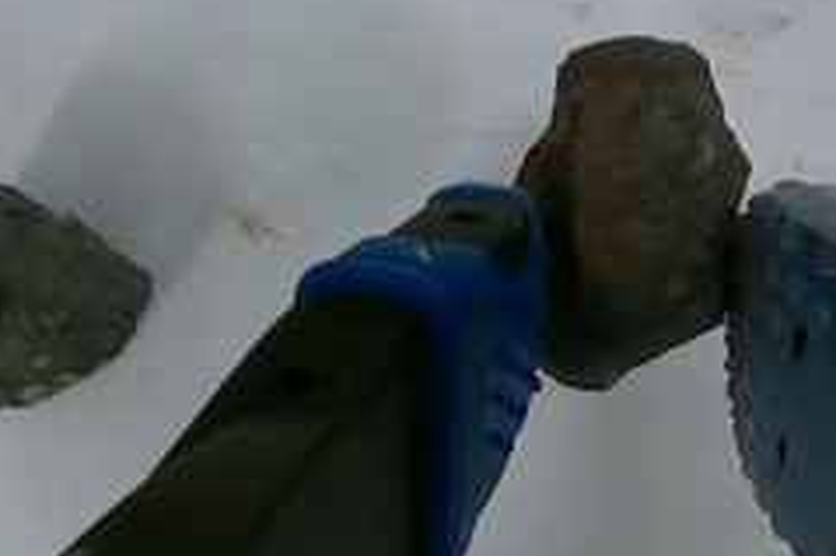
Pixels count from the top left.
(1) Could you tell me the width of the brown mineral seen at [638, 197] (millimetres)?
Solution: around 20 mm
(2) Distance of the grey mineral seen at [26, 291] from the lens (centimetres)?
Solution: around 13.5 cm
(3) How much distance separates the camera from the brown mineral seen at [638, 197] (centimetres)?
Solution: around 13.5 cm
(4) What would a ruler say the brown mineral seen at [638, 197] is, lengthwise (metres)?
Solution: around 0.033 m
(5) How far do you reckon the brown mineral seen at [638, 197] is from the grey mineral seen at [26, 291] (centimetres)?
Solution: around 6.1 cm
